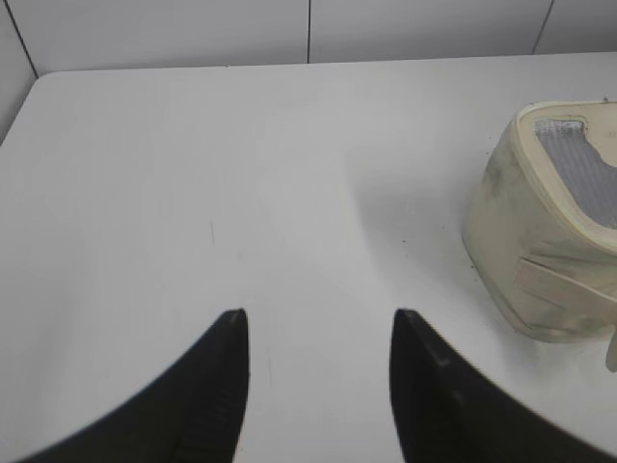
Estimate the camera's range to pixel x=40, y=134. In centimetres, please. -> approximately 56.6cm
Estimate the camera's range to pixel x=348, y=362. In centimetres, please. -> approximately 37.6cm
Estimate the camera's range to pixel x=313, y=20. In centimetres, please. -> approximately 68.8cm
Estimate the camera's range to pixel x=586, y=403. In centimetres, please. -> approximately 36.1cm
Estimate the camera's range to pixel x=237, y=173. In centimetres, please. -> approximately 52.8cm
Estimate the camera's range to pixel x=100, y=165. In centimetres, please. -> approximately 53.1cm
